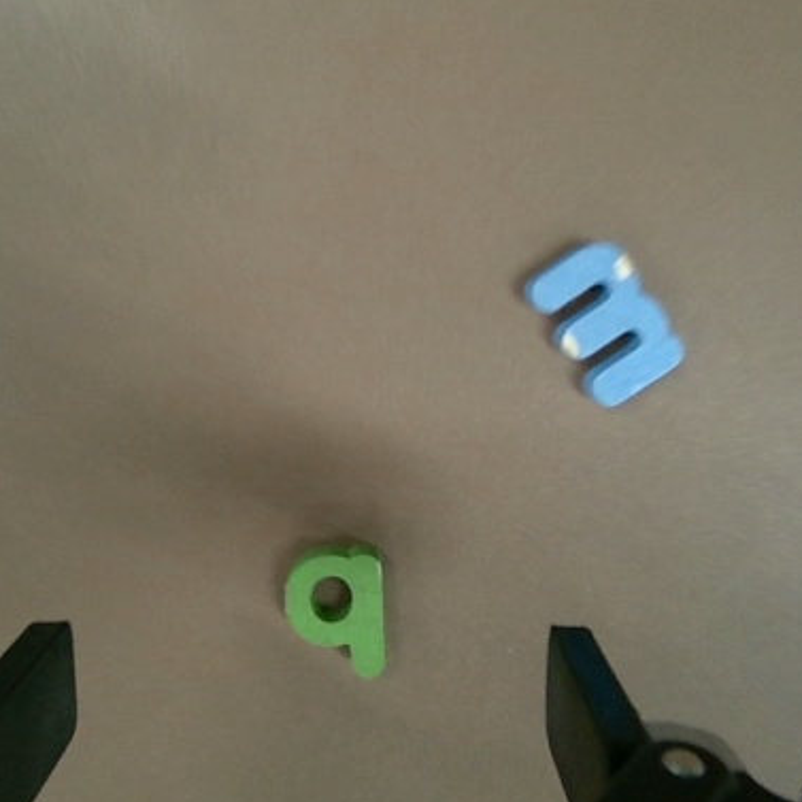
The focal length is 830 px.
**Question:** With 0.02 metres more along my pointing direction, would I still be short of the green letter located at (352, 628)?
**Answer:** Yes.

